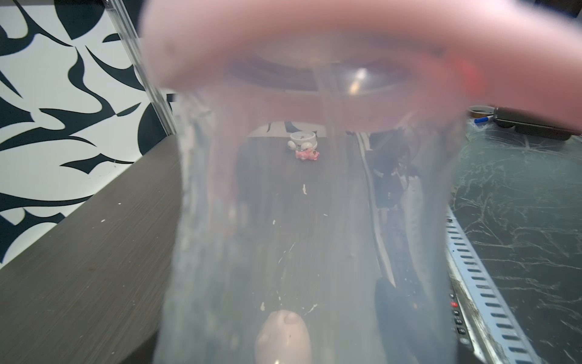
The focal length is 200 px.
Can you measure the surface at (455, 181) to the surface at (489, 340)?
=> 299 mm
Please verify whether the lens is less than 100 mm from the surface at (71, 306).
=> no
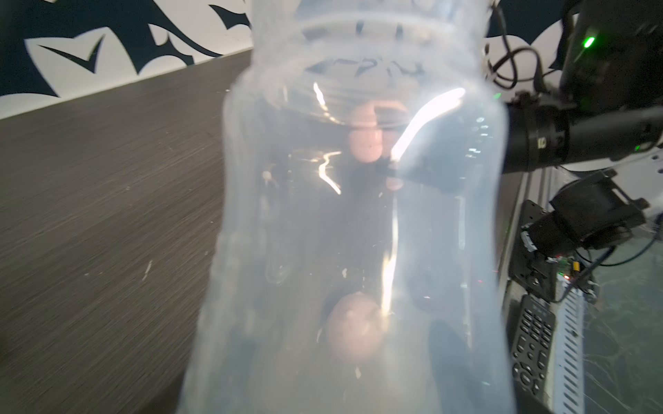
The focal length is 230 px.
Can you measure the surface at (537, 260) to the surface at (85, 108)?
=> 793 mm
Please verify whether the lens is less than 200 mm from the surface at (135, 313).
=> no
